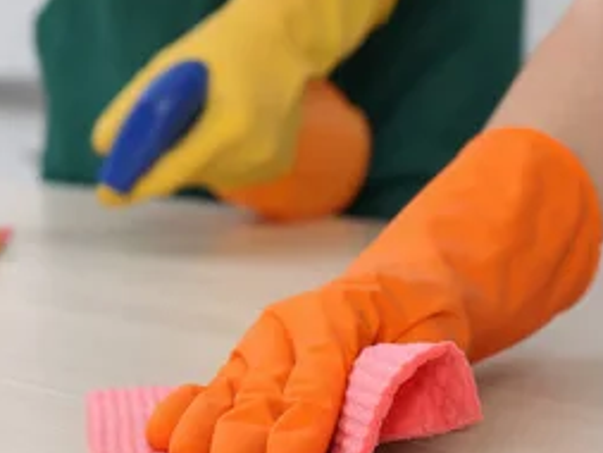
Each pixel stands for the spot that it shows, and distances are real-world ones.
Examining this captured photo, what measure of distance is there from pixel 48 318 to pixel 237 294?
123 mm

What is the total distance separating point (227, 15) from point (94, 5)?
0.39 meters

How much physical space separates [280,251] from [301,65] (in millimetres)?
148

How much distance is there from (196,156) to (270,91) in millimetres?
76

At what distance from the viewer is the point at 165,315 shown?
34.1 inches

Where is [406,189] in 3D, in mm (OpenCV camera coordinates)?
(92, -33, 1340)

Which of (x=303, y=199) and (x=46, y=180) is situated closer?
(x=303, y=199)

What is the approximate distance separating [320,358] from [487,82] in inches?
30.5

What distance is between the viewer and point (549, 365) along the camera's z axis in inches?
30.0

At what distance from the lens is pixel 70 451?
607 millimetres

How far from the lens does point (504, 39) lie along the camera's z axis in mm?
1362

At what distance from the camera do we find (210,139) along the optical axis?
3.44ft

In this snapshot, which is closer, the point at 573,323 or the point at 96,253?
the point at 573,323

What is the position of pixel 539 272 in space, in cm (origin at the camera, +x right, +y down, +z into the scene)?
(11, 2, 73)

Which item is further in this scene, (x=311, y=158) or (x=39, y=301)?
(x=311, y=158)

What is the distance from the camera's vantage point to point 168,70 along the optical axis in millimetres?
1060

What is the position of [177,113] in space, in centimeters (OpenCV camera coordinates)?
(-9, -8, 104)

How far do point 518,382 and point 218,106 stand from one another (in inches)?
15.3

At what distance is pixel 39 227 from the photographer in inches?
46.6

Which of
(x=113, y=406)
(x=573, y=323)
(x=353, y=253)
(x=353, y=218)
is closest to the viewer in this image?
(x=113, y=406)

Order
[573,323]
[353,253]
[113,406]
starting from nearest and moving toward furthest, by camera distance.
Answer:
[113,406]
[573,323]
[353,253]

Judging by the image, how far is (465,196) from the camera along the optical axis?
0.73 m

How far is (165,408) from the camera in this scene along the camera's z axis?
605 mm
